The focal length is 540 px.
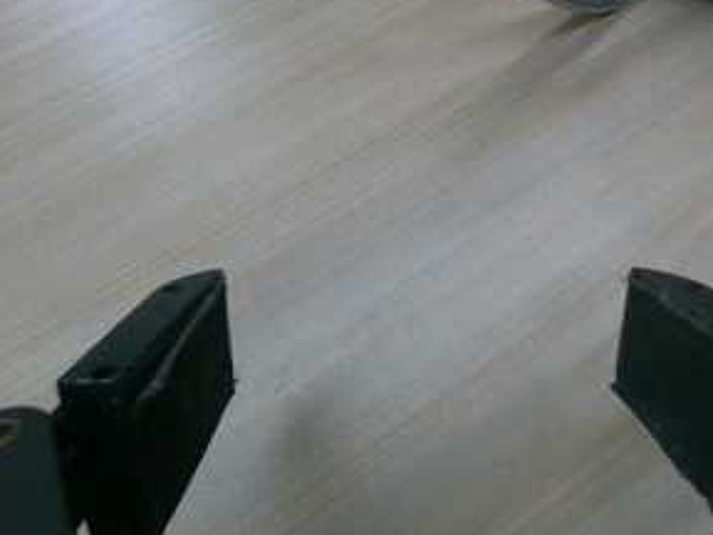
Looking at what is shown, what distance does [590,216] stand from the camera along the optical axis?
0.461 ft

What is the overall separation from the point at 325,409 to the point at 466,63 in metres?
0.116

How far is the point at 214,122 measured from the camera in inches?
6.68

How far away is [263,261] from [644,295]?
9.5cm

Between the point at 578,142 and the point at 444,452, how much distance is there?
0.095 meters

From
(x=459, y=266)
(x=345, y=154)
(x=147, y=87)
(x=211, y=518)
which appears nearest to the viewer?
(x=211, y=518)

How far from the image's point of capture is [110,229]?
6.11 inches

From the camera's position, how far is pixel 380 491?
11.6 cm

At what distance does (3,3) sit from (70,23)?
0.108 feet

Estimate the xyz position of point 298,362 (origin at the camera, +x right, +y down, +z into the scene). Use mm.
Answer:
(-14, 23, 131)

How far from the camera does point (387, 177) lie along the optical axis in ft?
0.503

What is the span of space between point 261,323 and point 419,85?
0.293ft

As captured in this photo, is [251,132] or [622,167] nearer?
[622,167]

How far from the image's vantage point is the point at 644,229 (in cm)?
13.7

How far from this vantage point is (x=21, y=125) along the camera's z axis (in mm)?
178

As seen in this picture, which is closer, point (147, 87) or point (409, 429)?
point (409, 429)

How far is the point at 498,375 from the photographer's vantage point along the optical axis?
12.5 centimetres

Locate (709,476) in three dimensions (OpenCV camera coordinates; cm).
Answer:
(4.9, 2.9, 7.2)

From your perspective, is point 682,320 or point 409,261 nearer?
point 682,320

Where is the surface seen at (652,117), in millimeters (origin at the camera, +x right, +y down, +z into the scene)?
(87, -44, 153)

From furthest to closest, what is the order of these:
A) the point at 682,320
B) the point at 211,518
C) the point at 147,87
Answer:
the point at 147,87
the point at 211,518
the point at 682,320

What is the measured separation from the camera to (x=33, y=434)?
0.208 ft
